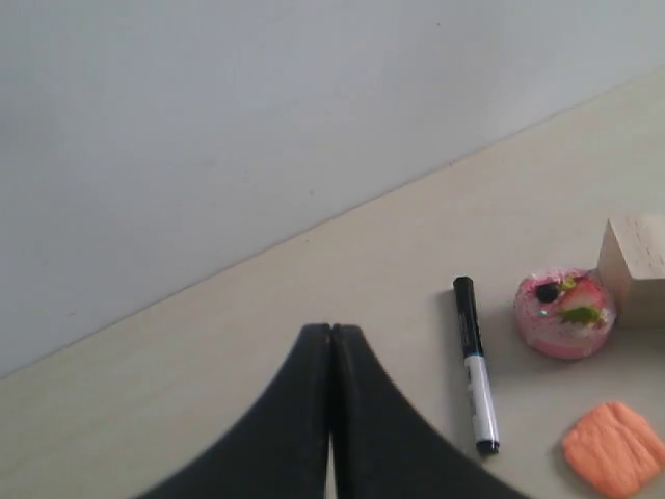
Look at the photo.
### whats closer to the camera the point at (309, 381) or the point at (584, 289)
The point at (309, 381)

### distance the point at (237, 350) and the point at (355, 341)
Approximately 36.8 cm

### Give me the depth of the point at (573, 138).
Approximately 54.6 cm

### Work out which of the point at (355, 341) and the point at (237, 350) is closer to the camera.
The point at (355, 341)

